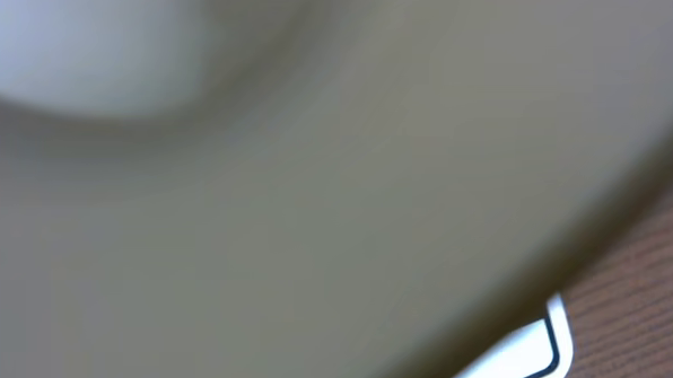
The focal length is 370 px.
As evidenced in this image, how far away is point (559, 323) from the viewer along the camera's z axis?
0.099 meters

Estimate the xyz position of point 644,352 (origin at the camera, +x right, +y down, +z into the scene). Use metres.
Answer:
(0.102, 0.055, 0.118)

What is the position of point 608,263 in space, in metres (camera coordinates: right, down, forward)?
(0.090, 0.025, 0.119)

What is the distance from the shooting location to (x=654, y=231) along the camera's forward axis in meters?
0.120

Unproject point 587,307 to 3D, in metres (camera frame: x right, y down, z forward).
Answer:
(0.083, 0.039, 0.117)

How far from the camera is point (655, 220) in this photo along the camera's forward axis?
0.120 meters

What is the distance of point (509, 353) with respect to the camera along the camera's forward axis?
9.9 centimetres

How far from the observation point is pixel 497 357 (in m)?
0.098

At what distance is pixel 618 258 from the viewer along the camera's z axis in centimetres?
11.9

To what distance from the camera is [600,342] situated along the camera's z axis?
11.7 cm

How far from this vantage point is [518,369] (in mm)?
99

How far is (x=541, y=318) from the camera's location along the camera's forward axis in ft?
0.325
